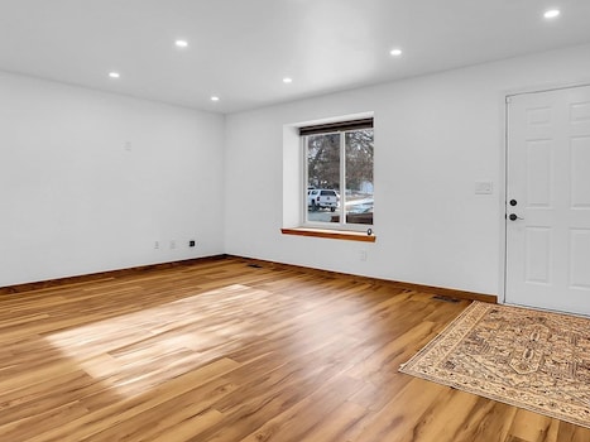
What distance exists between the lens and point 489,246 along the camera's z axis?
3.96 m

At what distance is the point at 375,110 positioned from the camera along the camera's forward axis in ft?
15.8

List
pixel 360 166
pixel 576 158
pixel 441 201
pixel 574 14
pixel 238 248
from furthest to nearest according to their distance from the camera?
pixel 238 248 → pixel 360 166 → pixel 441 201 → pixel 576 158 → pixel 574 14

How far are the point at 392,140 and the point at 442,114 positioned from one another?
0.67 m

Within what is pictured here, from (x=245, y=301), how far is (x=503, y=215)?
2835 mm

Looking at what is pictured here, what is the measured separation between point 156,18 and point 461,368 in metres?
3.43

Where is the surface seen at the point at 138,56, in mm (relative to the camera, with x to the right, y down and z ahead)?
(-1563, -1666, 4008)

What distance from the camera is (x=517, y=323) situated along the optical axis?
3.33 metres

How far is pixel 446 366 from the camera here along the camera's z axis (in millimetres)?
2568

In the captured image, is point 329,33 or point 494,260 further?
point 494,260

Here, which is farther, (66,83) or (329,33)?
(66,83)

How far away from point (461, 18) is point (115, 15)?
2699mm

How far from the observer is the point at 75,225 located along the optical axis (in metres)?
5.23

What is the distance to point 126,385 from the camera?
2.47 meters

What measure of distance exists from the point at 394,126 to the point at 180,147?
3.43m

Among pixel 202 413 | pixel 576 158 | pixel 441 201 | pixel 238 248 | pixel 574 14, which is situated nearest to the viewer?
pixel 202 413

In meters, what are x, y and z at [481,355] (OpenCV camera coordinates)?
(1.34, 0.96, 2.73)

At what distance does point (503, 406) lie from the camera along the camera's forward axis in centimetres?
210

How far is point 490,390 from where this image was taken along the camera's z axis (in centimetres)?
225

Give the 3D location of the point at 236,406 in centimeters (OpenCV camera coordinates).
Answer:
(-31, 101, 220)

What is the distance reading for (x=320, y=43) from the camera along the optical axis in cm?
352

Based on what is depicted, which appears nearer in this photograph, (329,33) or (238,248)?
(329,33)

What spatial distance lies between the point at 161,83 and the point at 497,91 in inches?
156
